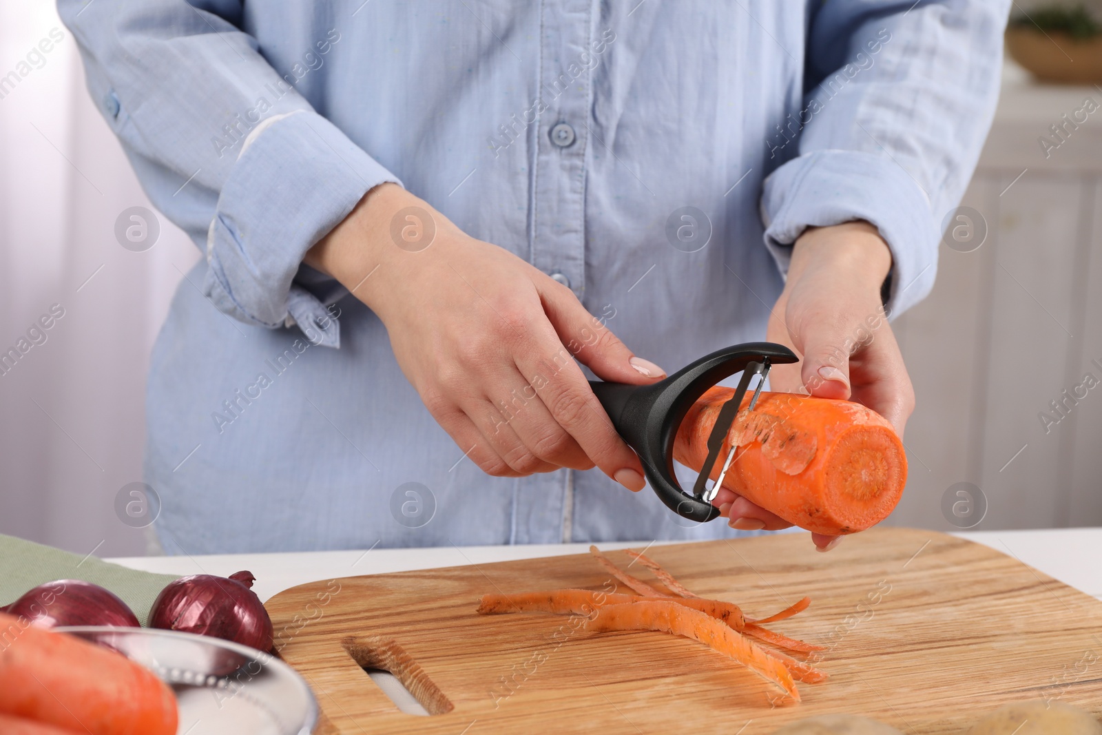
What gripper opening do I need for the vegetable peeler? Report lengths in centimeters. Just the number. 7
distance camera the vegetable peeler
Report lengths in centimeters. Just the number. 59
